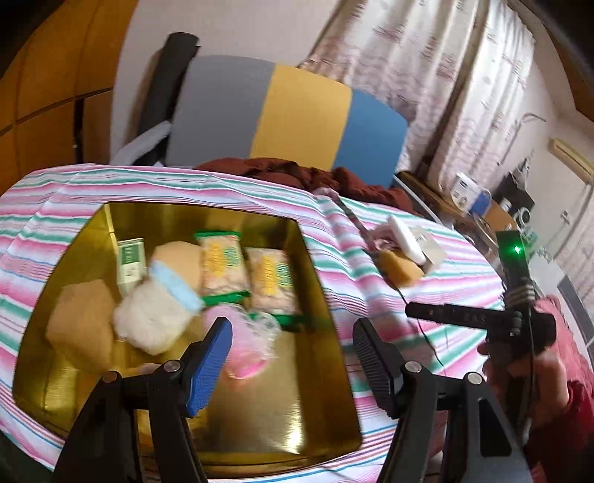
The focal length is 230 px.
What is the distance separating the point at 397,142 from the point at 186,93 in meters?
1.043

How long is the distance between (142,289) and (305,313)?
161 mm

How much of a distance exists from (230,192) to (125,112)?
1166mm

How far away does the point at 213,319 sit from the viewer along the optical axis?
0.587 ft

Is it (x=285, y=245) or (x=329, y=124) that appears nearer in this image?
(x=285, y=245)

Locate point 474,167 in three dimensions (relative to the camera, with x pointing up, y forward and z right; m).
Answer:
(0.707, 1.223, 1.394)

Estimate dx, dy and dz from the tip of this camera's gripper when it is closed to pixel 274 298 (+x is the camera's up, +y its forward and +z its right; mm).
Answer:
(-5, 104, -17)

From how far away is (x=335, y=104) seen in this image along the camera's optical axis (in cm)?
84.2

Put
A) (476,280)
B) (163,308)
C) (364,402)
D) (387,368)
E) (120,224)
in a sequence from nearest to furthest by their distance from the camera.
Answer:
(387,368), (163,308), (364,402), (120,224), (476,280)

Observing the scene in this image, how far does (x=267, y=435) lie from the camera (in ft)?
0.481

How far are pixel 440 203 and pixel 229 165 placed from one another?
1.054 meters

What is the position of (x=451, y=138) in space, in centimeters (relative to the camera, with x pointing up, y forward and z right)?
(71.4, 95.3, 93.6)

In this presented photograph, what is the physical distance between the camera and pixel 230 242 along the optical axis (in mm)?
278

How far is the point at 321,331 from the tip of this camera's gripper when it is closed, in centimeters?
8.3

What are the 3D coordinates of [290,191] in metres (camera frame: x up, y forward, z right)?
(0.150, 0.483, -0.004)

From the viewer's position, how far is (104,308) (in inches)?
6.14

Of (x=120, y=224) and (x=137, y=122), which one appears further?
(x=137, y=122)

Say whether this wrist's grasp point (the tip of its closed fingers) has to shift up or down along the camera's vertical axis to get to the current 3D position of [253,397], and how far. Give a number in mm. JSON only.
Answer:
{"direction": "down", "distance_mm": 84}

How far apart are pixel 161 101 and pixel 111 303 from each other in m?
1.029

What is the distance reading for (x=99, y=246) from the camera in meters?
0.220

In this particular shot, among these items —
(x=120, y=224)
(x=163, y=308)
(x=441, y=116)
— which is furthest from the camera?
(x=441, y=116)

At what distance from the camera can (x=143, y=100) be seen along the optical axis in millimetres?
814

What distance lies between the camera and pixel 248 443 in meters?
0.137

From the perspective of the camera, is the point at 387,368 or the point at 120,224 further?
the point at 120,224

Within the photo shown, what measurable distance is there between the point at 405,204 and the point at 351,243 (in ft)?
1.246

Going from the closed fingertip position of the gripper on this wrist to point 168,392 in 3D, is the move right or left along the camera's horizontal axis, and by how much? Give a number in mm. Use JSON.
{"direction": "left", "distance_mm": 41}

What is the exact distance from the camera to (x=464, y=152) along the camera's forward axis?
104.7 cm
